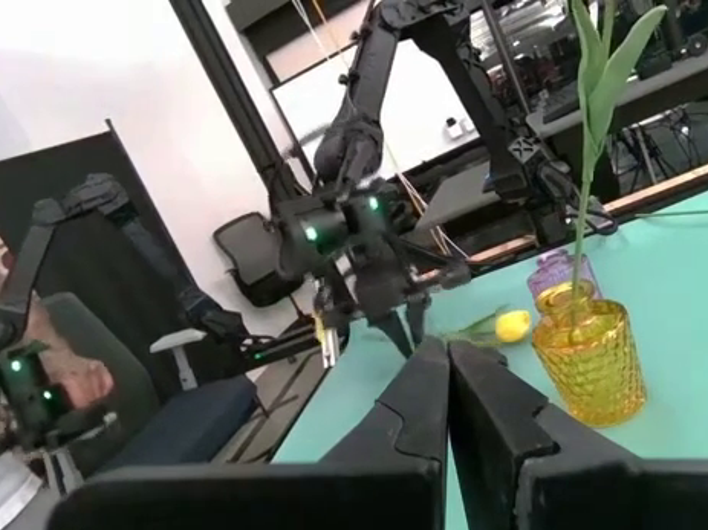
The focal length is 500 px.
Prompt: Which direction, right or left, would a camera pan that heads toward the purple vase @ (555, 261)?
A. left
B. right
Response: B

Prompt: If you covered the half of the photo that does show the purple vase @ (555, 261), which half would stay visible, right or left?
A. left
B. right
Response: A

